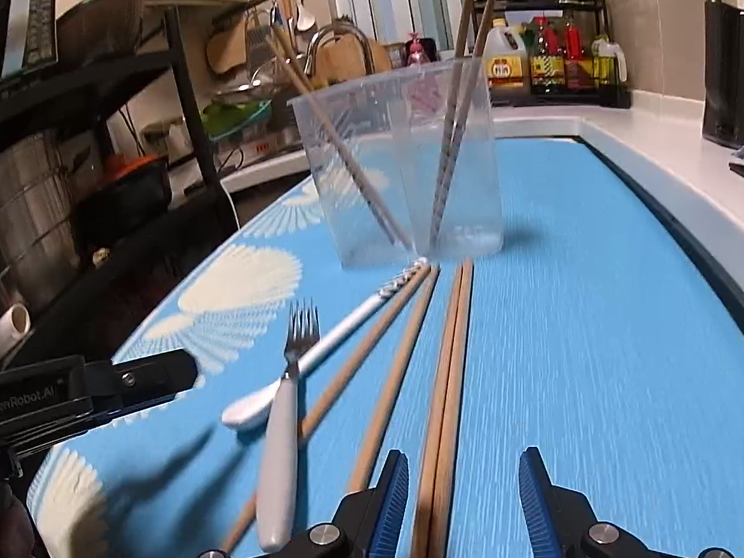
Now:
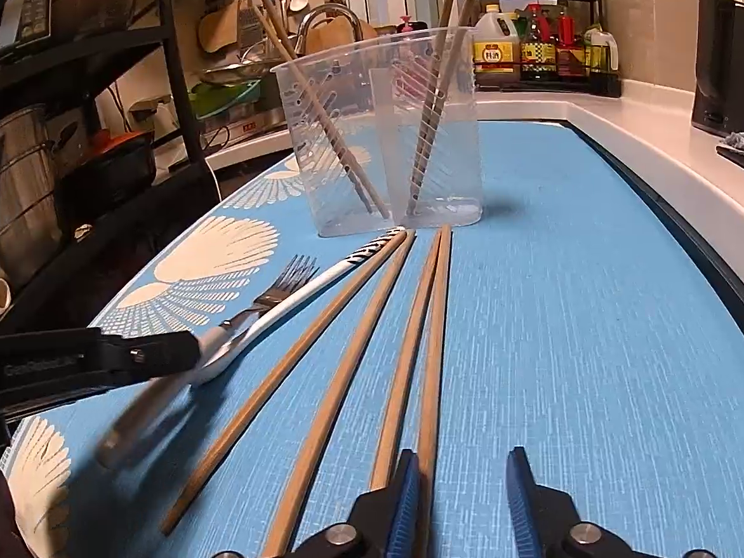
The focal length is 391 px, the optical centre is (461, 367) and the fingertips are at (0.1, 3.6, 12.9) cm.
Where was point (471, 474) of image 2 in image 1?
[503, 514]
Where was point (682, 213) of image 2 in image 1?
[695, 235]
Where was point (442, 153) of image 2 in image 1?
[461, 182]
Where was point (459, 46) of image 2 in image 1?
[476, 78]
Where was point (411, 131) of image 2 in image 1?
[429, 156]
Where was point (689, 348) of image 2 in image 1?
[705, 379]
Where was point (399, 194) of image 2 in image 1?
[421, 225]
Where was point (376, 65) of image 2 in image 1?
[392, 94]
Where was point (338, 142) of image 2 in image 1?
[357, 173]
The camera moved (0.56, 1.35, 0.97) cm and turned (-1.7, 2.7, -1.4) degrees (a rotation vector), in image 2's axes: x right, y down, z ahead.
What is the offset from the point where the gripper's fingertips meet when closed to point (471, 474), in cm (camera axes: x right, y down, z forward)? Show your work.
Same point in image 1: (503, 514)
Lens distortion: too large to triangulate
Depth ≈ 13.3 cm
Right of the camera ≈ 0.3 cm
Down from the camera ≈ 3.8 cm
Offset = (right, down, depth) − fingertips = (0.3, 3.8, 13.3) − (0.1, 3.6, 12.9) = (0.2, 0.2, 0.4) cm
Between the fingers? yes
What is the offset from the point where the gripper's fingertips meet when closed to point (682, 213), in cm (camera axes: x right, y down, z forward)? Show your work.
Same point in image 1: (695, 235)
Lens distortion: too large to triangulate
Depth ≈ 24.7 cm
Right of the camera ≈ 16.8 cm
Down from the camera ≈ -11.7 cm
Offset = (right, down, depth) − fingertips = (16.8, -11.7, 24.7) − (0.1, 3.6, 12.9) = (16.7, -15.3, 11.8) cm
Between the fingers? no
